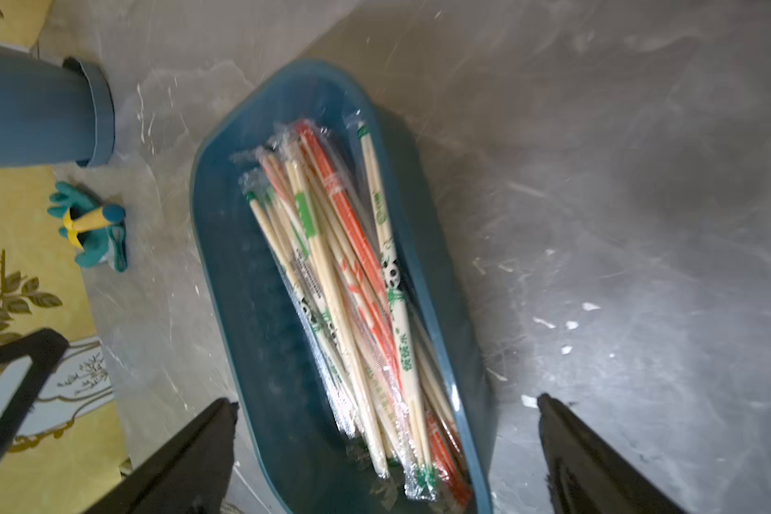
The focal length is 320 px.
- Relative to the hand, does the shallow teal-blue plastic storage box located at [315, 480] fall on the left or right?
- Left.
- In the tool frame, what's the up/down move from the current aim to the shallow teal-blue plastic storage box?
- Down 15.0cm.
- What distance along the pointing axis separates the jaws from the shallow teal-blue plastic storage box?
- 6.1cm.
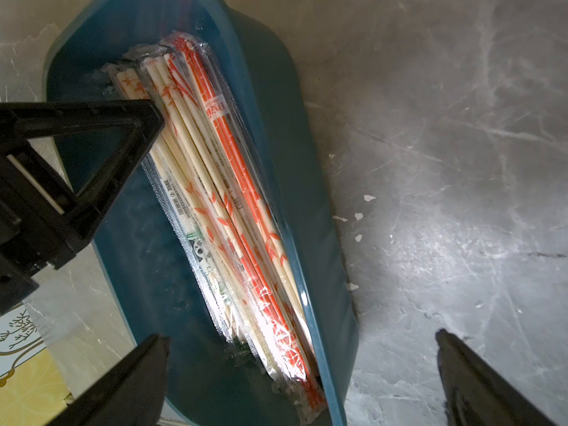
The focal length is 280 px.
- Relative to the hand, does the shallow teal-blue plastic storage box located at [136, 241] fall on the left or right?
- Left.
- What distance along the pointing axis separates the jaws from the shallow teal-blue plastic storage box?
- 11.4cm.
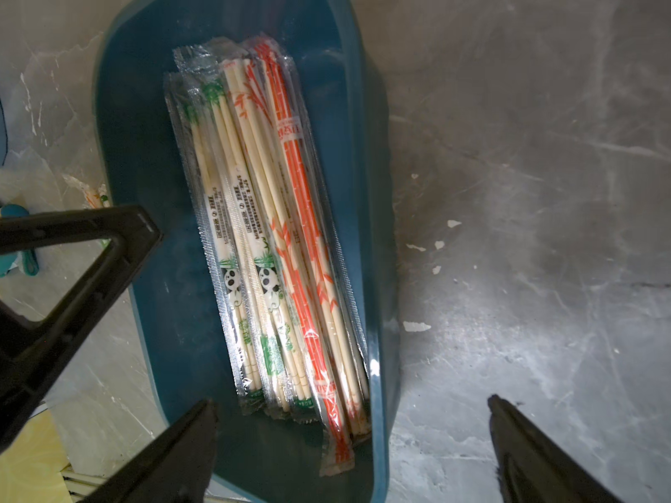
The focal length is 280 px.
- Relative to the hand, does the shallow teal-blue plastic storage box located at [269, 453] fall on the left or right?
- Left.
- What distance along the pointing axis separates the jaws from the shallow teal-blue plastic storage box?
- 4.7cm.
